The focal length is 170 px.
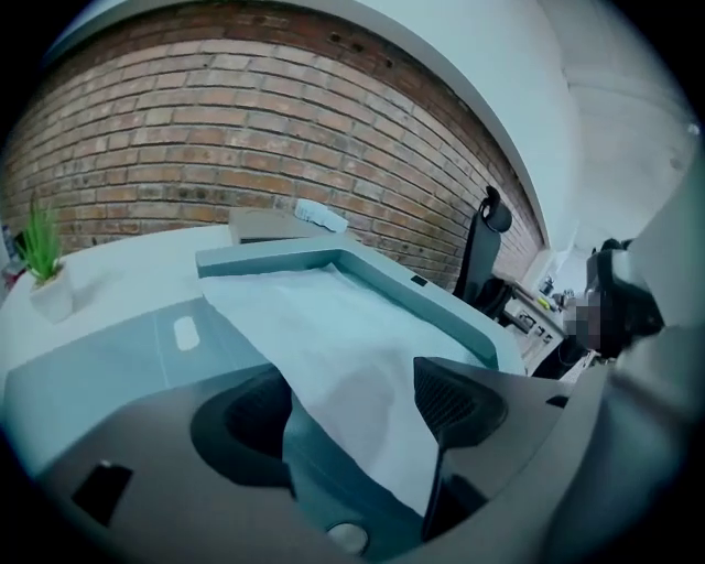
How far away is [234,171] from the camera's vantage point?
366mm

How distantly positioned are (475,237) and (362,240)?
435 mm

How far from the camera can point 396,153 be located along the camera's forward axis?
49.1cm

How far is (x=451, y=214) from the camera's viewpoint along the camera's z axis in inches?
28.38

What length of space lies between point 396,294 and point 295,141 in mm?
504

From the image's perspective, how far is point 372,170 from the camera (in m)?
0.504

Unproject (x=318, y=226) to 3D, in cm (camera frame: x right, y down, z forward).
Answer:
(-7.1, -11.3, 33.3)

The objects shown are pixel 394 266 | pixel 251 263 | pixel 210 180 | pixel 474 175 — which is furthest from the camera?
pixel 474 175

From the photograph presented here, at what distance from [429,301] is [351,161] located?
1.656 feet

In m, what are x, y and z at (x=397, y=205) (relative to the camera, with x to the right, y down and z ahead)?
(0.173, -0.295, 0.608)

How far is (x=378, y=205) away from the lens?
0.585 metres

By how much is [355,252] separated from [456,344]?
178 mm

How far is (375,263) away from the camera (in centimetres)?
22.8

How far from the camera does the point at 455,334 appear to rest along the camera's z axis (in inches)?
6.91

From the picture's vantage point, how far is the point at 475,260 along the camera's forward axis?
22.78 inches

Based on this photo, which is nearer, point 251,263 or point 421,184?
point 251,263

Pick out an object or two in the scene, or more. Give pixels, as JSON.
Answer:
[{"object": "sheet", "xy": [321, 332]}]

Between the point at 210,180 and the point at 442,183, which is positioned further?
the point at 442,183
